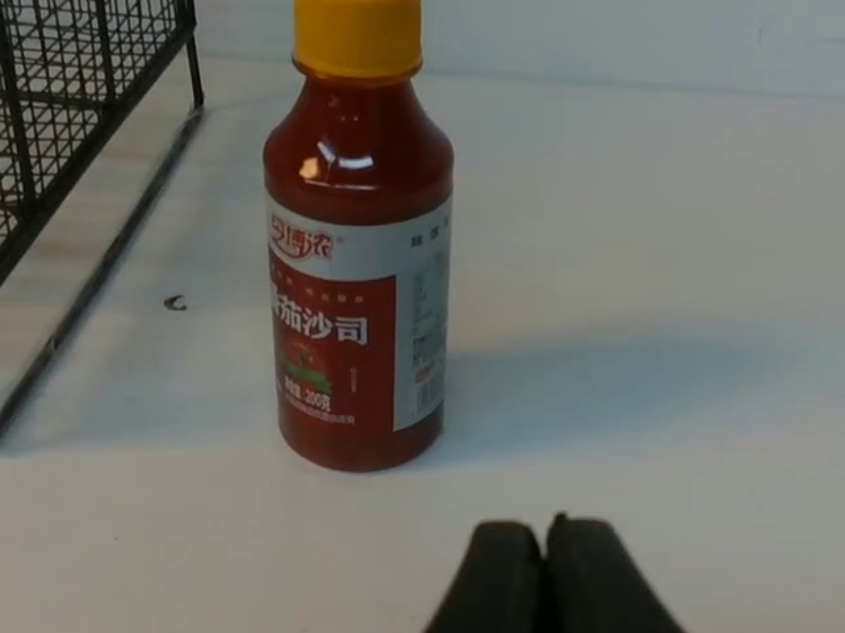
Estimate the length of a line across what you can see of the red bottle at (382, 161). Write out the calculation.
Actual size ≈ 4.9 cm
Opposite edges: (263, 161), (452, 161)
Size in pixels = 452 - 263 = 189 px
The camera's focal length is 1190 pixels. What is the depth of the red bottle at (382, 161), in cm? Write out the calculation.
Distance = focal length × actual size / size in pixels = 1190 × 4.9 / 189 = 30.9 cm
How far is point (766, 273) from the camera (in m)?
0.455
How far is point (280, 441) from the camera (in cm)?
36.6
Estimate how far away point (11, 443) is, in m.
0.362
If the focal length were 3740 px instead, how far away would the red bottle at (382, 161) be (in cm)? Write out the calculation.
Distance = focal length × actual size / size in pixels = 3740 × 4.9 / 189 = 97.0 cm
